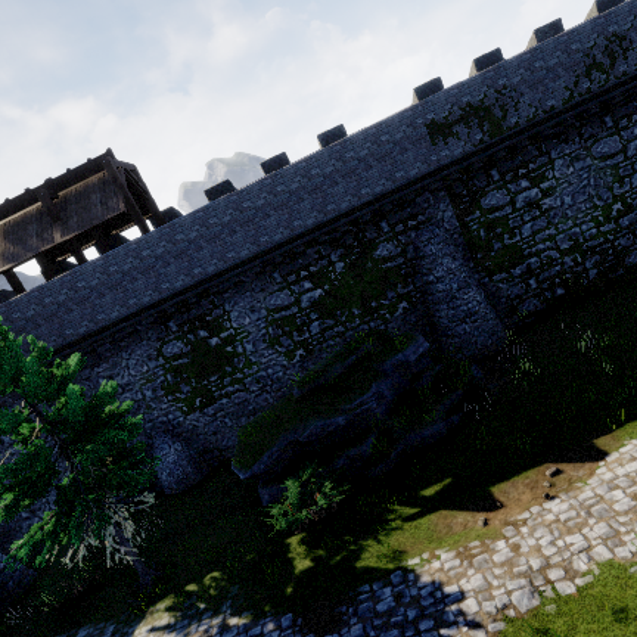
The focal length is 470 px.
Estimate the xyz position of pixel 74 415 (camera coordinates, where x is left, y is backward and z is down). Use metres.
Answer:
(6.57, -12.96, 2.61)

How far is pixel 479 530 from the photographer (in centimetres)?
1097

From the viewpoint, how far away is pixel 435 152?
18.7 metres

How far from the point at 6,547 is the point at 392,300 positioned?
2160 centimetres

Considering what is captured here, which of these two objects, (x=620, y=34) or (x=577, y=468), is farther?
(x=620, y=34)

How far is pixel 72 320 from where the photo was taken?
1994cm

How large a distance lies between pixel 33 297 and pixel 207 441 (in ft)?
31.0

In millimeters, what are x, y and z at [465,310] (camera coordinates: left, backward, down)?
(-6038, -19089, -338)

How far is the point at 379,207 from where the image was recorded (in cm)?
1924

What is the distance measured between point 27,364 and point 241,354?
9550 mm

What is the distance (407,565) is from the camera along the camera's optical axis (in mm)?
10888

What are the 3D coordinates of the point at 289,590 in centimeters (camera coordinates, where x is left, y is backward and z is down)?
(70, -1175, 686)

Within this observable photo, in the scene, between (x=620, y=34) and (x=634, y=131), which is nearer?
(x=620, y=34)

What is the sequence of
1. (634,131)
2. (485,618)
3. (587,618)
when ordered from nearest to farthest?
(587,618), (485,618), (634,131)

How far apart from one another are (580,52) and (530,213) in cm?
609

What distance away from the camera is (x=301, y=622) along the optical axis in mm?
10627

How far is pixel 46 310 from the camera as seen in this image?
19830 mm

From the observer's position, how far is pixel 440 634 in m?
8.90

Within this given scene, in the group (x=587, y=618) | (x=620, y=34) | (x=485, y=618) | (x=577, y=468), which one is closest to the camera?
(x=587, y=618)

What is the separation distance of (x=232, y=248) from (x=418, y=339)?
8.32m

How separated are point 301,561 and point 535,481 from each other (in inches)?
257

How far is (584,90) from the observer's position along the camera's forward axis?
721 inches

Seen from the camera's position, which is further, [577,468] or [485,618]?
[577,468]
